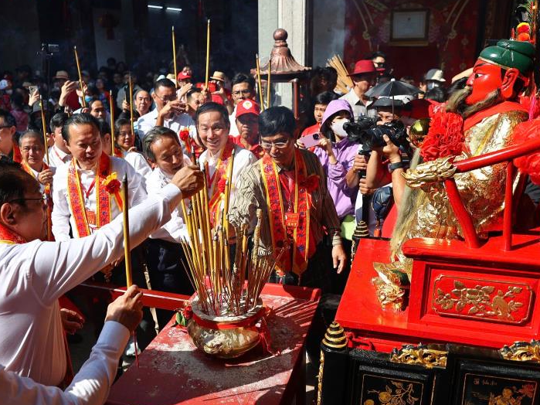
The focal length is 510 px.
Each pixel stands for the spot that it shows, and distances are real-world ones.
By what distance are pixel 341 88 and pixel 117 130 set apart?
11.2 feet

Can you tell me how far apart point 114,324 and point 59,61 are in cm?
1361

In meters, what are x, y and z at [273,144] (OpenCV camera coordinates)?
(0.02, -0.30, 2.63)

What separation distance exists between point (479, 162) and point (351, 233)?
190cm

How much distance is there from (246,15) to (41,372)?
12692 millimetres

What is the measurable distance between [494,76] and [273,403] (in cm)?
132

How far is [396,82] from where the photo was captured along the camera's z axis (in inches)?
165

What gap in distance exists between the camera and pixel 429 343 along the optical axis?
1.46 m

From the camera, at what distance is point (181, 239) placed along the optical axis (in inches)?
79.2

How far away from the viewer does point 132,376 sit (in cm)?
181

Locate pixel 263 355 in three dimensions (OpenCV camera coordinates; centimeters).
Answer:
(-2, 58, 193)

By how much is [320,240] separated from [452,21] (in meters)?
6.14

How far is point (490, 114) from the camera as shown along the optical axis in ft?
5.95

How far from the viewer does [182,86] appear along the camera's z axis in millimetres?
5804

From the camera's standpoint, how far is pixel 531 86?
214cm

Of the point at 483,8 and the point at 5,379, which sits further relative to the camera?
the point at 483,8

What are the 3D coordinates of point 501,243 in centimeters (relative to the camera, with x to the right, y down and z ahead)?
(70, 12, 161)

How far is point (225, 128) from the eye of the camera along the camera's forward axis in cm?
306

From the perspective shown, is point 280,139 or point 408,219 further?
point 280,139

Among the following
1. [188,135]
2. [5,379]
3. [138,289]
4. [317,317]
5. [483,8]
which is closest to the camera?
[5,379]

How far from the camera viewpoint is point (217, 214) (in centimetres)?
261

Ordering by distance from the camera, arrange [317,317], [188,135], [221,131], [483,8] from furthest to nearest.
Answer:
[483,8] → [188,135] → [221,131] → [317,317]

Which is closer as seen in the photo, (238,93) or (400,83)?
(400,83)
